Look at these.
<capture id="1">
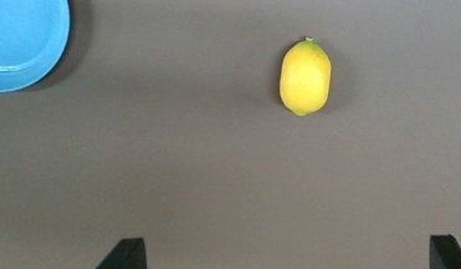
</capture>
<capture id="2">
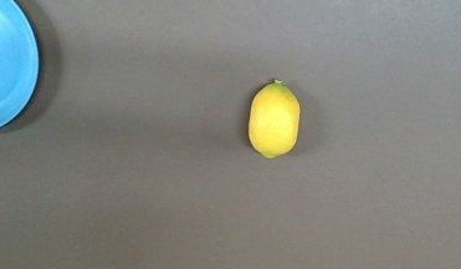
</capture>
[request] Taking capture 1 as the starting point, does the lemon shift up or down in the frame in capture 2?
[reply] down
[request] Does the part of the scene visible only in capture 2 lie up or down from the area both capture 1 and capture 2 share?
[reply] up
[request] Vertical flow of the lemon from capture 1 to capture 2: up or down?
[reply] down
